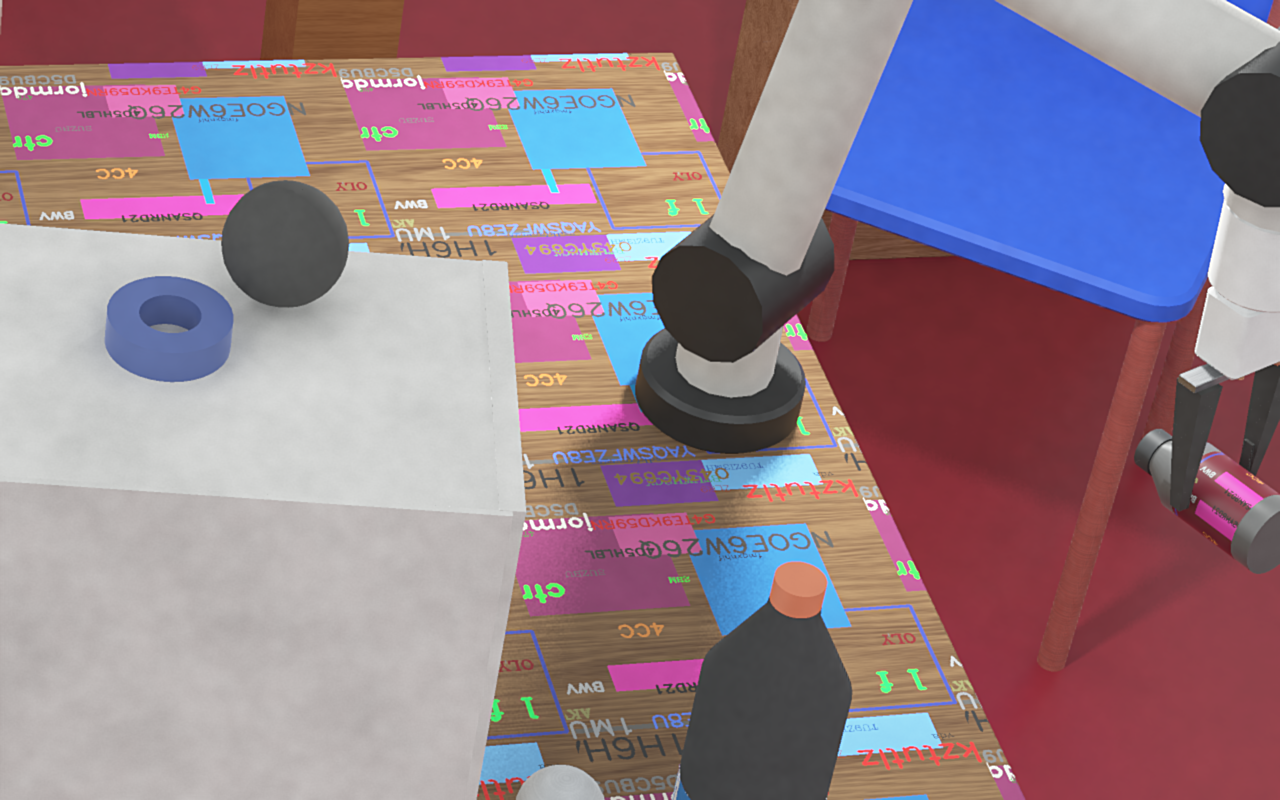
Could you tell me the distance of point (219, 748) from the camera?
194.5 centimetres

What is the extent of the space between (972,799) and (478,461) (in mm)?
651

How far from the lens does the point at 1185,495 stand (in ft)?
8.108

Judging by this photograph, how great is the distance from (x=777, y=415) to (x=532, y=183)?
34.7 centimetres

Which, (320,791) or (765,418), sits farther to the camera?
(765,418)

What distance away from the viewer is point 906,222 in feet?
11.276

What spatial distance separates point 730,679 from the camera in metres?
2.106

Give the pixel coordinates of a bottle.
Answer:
(769,702)

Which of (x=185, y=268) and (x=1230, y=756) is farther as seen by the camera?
(x=1230, y=756)

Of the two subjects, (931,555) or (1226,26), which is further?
(931,555)

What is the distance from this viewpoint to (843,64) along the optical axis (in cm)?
246.6

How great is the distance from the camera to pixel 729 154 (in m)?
4.133

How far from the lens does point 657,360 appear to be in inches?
105.62

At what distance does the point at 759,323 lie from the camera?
2584 millimetres

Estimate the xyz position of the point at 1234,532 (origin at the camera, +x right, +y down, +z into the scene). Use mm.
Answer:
(391, 87, 2457)

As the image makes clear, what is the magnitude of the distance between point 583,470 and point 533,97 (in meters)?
0.466

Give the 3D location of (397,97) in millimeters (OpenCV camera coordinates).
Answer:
(-192, -240, 2959)

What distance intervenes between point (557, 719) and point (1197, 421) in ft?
1.502
